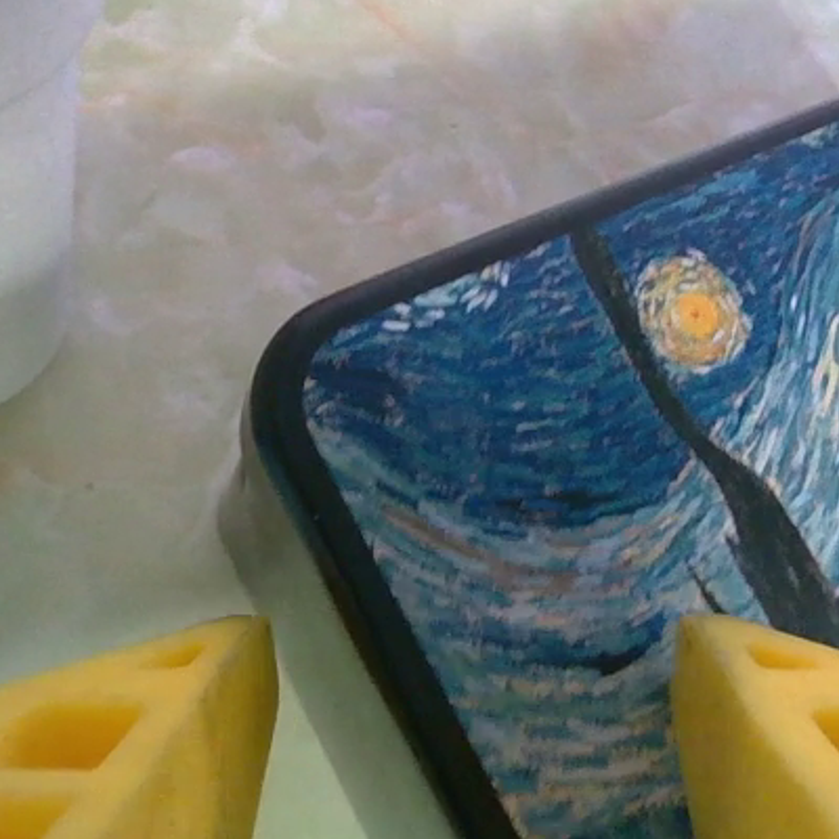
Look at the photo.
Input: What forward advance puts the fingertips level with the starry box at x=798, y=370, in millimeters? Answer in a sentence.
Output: In the pointing direction, the distance still to close between the jaws and the starry box at x=798, y=370 is 31 mm.
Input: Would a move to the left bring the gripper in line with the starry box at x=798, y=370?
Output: No
